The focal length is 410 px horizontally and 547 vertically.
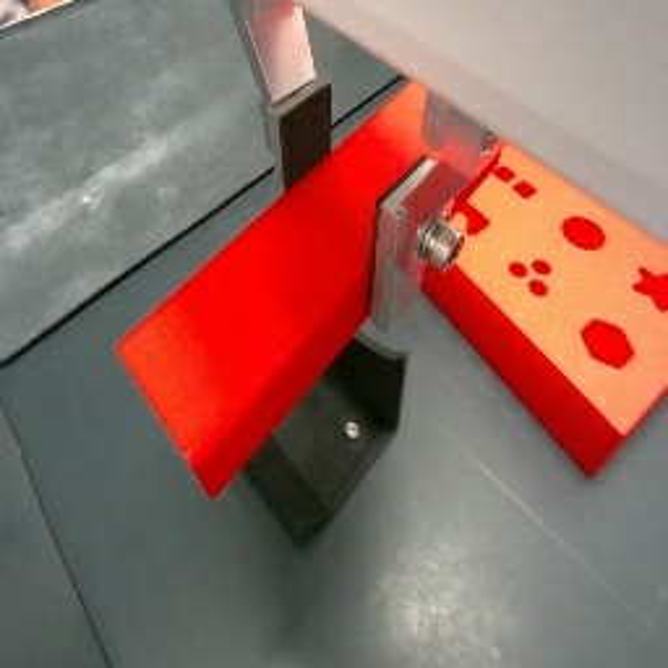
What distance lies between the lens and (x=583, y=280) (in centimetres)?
32.9

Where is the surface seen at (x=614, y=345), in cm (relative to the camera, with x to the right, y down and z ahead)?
(21.2, 0.7, 29.6)

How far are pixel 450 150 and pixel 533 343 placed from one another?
22.5 cm

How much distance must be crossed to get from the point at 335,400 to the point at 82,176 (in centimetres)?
31.2

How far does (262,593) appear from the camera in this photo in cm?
27.2

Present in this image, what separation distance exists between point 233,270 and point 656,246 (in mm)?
378

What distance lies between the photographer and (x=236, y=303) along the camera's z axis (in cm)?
13.0

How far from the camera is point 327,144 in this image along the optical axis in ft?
0.542

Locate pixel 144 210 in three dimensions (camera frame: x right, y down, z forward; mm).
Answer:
(-195, -100, 435)

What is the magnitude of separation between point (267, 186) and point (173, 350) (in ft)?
1.316

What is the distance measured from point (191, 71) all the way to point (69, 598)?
41.3cm

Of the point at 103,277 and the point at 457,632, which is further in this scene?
the point at 103,277

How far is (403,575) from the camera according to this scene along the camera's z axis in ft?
0.899

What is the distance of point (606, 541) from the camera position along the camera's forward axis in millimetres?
278

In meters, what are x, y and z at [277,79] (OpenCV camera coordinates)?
(-0.017, -0.066, 0.140)

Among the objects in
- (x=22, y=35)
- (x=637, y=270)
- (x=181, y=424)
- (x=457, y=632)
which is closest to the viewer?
(x=181, y=424)

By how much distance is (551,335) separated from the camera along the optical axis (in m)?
0.304

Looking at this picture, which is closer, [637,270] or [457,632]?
[457,632]

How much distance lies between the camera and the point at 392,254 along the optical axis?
0.408ft

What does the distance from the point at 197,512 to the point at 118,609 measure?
0.066 meters

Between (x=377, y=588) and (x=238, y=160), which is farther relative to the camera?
(x=238, y=160)

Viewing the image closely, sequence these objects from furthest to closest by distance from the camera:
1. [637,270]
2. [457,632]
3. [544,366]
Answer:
[637,270] > [544,366] > [457,632]

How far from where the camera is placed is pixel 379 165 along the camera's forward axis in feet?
0.521
